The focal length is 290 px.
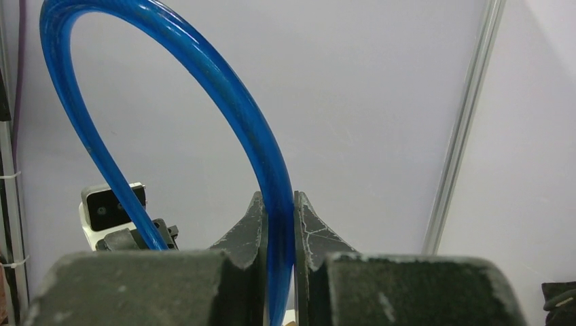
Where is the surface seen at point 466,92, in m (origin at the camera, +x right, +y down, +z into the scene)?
(0.483, -0.191, 0.779)

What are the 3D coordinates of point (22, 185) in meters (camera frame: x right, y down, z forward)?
(-0.498, 0.041, 0.550)

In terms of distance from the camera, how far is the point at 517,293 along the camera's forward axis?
0.66m

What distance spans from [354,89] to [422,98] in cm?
19.9

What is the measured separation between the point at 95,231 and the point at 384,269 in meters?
0.33

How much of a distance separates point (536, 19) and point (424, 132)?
333mm

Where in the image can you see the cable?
(221, 81)

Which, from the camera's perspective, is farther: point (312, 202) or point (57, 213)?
point (312, 202)

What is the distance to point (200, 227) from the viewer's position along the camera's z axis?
67.5 centimetres

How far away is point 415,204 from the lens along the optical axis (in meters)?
0.84

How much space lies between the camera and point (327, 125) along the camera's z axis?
69.8cm

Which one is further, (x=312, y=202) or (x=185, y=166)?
(x=312, y=202)

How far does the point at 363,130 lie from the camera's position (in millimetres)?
728

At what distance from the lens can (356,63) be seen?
67.6 cm

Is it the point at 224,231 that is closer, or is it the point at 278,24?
the point at 278,24

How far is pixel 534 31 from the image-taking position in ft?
2.15

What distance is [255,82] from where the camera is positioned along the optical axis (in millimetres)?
623

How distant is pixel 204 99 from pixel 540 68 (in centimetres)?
73.3
